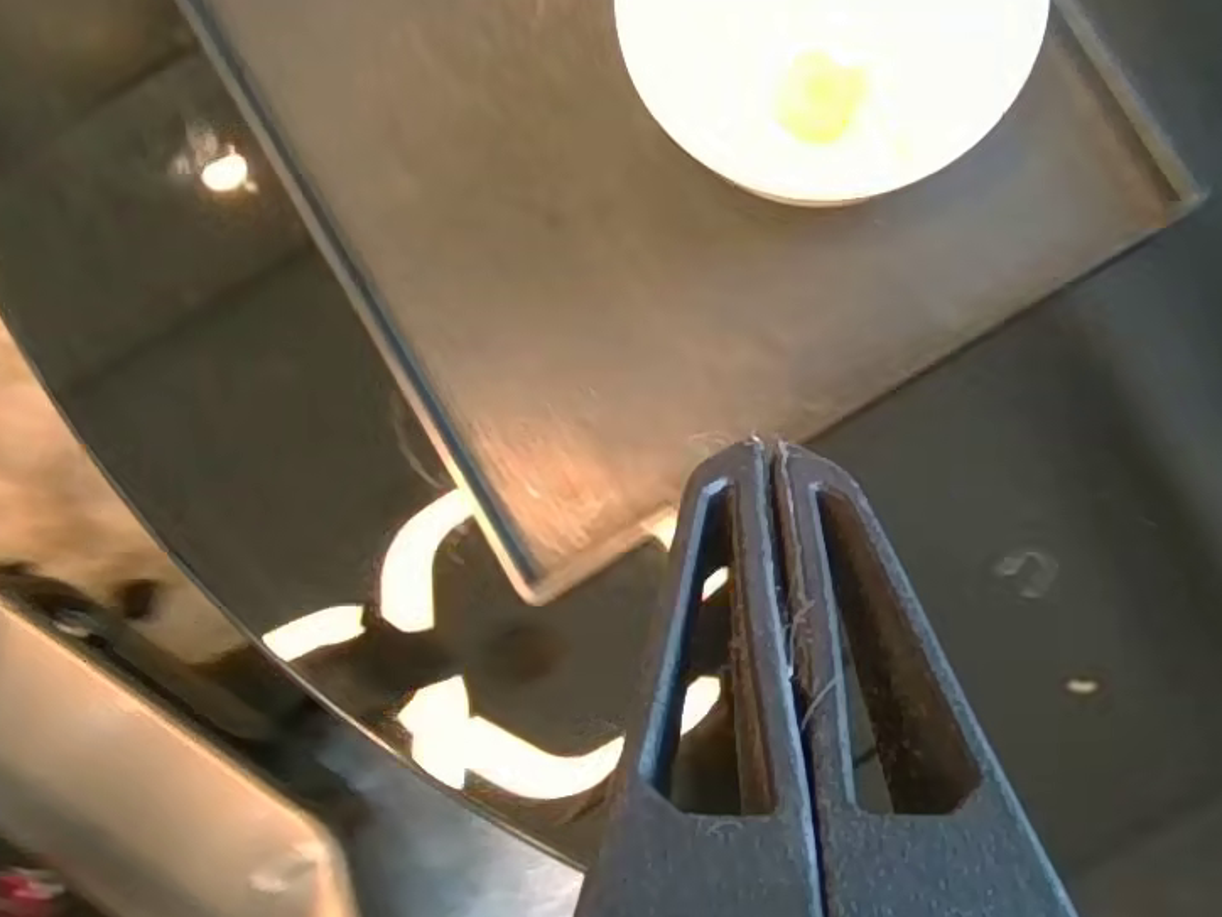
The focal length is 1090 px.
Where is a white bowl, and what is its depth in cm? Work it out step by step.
Pixel: (834, 24)
Edge pixels: (623, 54), (1037, 54)
Apparent size = 1037 - 623 = 414 px
Real size ~ 11.9 cm
Depth = focal length * real size / apparent size = 1090 * 11.9 / 414 = 31.3 cm
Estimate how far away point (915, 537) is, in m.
0.351
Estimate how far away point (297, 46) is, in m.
0.363
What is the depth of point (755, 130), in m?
0.341
